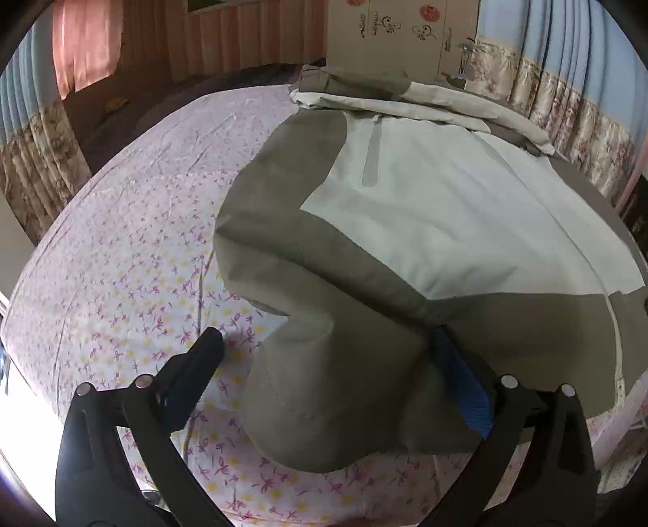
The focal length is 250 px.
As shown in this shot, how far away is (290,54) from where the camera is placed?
2286mm

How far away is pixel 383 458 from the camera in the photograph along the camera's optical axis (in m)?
0.079

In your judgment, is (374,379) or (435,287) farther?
(435,287)

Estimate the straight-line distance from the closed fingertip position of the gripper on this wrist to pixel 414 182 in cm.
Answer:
12.5

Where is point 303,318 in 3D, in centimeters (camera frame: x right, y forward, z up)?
(-0.7, 8.9, -2.1)

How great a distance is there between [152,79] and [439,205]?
11.874 ft

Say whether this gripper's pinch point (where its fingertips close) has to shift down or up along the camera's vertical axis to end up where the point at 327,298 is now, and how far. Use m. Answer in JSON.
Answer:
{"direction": "up", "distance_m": 0.021}

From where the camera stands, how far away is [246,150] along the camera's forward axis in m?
0.245

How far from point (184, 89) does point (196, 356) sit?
246.1cm

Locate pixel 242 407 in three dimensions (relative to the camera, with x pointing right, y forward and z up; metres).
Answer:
(-0.034, 0.087, -0.060)

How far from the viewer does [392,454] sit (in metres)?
0.080

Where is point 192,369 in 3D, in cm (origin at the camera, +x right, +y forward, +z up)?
(-4.8, 7.6, -4.0)

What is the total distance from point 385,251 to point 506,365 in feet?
0.297

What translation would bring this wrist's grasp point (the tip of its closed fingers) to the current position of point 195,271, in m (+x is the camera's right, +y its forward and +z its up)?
(-0.078, 0.008, 0.028)

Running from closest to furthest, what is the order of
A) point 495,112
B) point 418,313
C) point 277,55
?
point 418,313 < point 495,112 < point 277,55

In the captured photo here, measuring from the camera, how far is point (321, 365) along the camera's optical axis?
0.073 meters

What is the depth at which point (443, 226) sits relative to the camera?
0.141 metres

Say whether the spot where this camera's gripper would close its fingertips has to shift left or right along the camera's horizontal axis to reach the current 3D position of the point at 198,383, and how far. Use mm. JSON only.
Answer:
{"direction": "left", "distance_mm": 48}

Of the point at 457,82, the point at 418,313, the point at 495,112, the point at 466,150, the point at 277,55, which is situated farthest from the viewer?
the point at 277,55

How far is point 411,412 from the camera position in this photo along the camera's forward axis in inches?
3.36

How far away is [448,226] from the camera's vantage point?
0.464ft

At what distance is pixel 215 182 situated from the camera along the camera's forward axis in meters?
0.201

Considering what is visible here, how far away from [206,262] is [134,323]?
0.061 m

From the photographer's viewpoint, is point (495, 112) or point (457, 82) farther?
point (457, 82)

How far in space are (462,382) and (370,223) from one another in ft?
0.307

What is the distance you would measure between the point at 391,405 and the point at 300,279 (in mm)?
62

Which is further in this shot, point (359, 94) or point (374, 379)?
point (359, 94)
